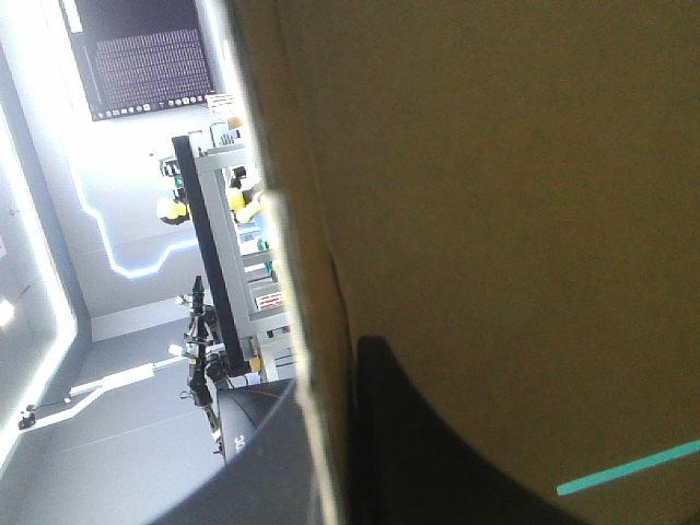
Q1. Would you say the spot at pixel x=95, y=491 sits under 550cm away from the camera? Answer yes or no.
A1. Yes

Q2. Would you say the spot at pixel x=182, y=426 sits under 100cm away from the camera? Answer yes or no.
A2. No

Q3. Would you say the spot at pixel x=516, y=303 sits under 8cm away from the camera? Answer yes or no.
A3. No

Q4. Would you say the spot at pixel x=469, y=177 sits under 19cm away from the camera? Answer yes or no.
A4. Yes

